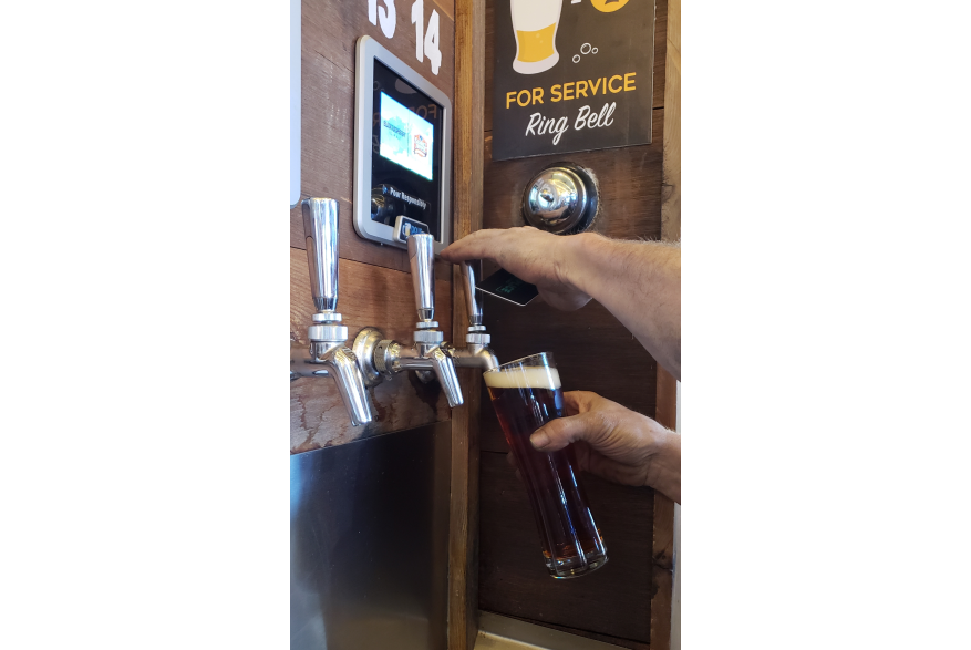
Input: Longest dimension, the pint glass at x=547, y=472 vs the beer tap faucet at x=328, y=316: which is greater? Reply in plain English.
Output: Going with the pint glass.
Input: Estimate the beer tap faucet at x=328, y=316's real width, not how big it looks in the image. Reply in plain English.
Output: Around 43 millimeters across.
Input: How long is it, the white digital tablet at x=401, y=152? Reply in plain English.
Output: I'd guess 215 millimeters.
